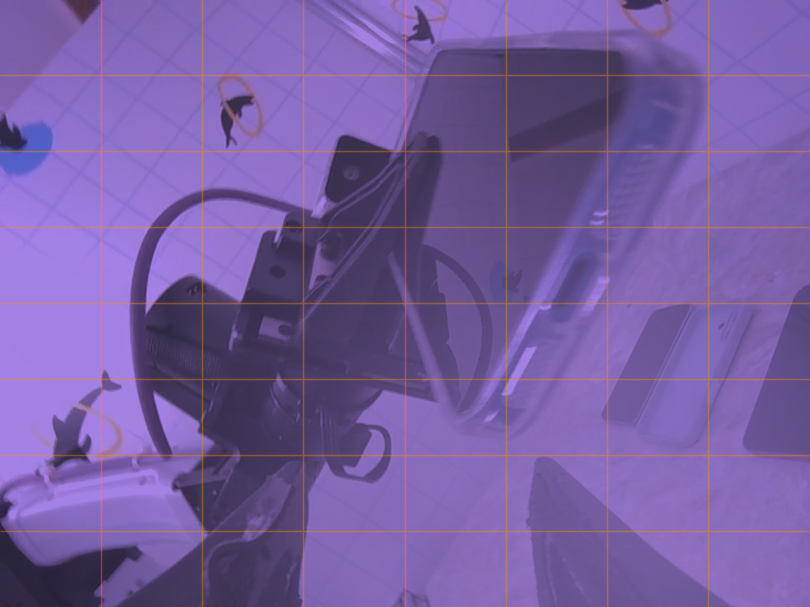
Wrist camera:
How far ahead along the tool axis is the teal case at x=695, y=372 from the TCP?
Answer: Roughly 31.6 cm
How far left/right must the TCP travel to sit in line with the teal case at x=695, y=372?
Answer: 25.9 cm to the right
